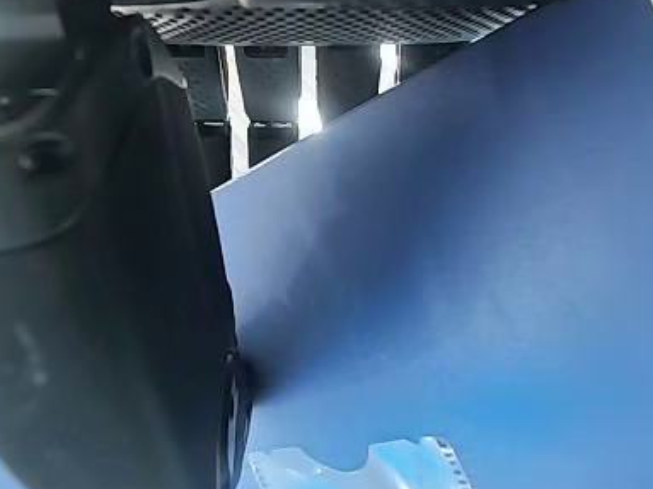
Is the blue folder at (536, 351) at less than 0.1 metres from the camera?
Yes.
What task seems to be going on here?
The gripper seems to be handling or reaching for a flat blue item, though the exact task isn't clear.
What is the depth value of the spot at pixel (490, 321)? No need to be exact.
Roughly 0.09 metres.
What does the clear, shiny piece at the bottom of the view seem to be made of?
It seems to be made of thin see-through plastic.
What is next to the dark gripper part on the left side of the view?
A large flat blue sheet or panel.
